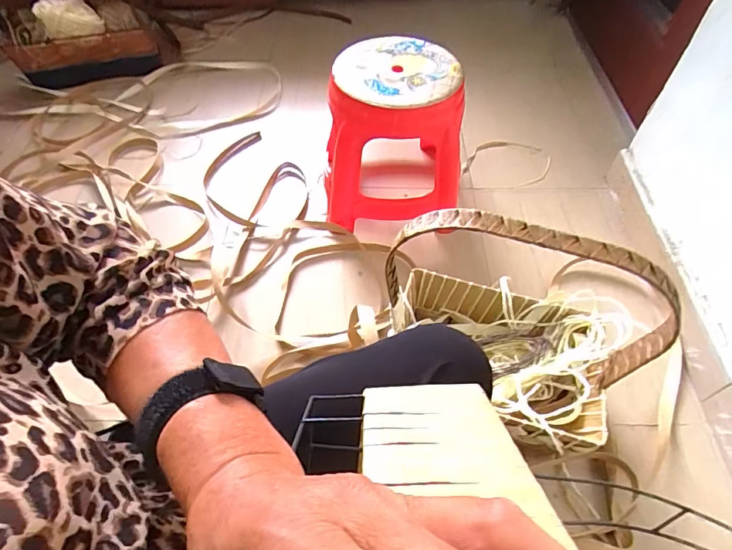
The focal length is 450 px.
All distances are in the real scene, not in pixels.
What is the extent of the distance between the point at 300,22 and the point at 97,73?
935 mm

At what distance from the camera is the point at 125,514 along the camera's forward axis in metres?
0.213

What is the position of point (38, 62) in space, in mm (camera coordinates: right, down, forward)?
(-982, -639, 1349)

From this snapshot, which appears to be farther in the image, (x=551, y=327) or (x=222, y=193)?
(x=222, y=193)

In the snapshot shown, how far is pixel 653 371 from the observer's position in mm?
870

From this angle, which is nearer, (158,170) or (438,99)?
(438,99)

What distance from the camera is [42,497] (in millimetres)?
167

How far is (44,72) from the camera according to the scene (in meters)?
1.362

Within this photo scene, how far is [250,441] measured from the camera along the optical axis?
0.690 ft

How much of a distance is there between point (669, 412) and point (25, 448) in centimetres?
96.7

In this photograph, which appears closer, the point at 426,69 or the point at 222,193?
the point at 426,69

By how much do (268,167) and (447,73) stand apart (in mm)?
620

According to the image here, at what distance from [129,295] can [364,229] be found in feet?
2.765

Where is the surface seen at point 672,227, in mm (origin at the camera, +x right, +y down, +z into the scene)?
(666, -103, 977)

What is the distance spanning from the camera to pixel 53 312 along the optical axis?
0.250 metres

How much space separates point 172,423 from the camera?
0.694 ft

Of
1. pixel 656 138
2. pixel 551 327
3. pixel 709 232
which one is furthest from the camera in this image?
pixel 656 138

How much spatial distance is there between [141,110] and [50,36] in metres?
0.335

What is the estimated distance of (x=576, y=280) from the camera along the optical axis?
1008 millimetres

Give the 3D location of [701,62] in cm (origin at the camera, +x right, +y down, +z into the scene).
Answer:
(67.2, -42.6, 89.9)

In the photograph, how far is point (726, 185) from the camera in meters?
0.901

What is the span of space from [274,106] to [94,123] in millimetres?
526

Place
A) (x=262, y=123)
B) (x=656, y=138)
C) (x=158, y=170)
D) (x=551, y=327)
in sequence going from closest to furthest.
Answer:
(x=551, y=327)
(x=656, y=138)
(x=158, y=170)
(x=262, y=123)
